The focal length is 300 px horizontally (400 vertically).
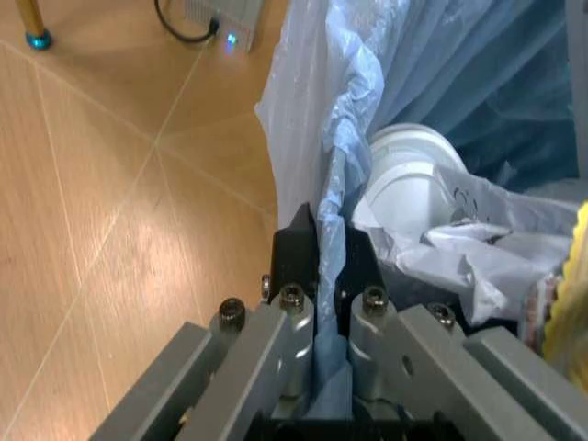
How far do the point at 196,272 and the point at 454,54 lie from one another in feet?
1.293

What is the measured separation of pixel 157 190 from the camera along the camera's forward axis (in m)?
0.461

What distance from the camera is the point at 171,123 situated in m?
0.486

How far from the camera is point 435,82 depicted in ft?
0.631

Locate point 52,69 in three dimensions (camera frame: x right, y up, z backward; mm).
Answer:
(-360, 173, -446)

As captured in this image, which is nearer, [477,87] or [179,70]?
[477,87]

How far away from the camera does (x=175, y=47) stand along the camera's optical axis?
1.676ft

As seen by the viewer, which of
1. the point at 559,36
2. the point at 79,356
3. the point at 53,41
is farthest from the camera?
the point at 53,41

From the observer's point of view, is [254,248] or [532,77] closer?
[532,77]

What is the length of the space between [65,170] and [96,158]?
4.0cm

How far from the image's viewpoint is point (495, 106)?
20.1 cm

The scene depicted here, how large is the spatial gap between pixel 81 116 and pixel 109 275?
0.620 ft

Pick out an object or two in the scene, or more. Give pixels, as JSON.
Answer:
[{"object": "blue bag", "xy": [322, 138]}]

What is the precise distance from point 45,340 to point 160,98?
12.01 inches

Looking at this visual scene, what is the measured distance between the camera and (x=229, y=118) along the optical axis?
20.39 inches

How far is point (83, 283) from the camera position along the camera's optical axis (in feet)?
1.337

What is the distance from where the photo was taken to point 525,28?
16.8 cm

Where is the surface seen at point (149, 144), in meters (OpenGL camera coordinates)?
(-0.225, 0.092, -0.470)
